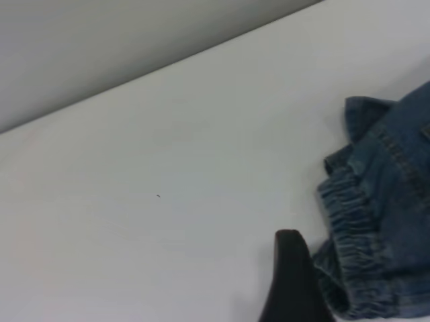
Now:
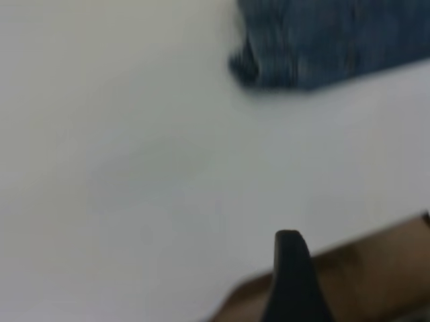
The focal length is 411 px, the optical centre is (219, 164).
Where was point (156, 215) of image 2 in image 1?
out of view
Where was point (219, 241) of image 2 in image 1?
out of view
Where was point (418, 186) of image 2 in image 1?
out of view
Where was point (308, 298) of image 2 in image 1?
on the gripper
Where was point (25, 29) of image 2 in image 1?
[65, 203]
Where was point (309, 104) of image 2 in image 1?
out of view
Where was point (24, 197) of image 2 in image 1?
out of view
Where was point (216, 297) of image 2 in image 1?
out of view
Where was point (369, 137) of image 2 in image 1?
out of view
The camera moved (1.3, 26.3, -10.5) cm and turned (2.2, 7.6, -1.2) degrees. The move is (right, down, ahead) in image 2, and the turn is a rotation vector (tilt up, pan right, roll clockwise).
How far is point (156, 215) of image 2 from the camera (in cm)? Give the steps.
Same point in image 1: out of view, so can't triangulate
Depth by eye ≈ 48.1 cm
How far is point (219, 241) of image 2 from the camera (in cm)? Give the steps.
Same point in image 1: out of view, so can't triangulate
Depth by eye ≈ 46.4 cm
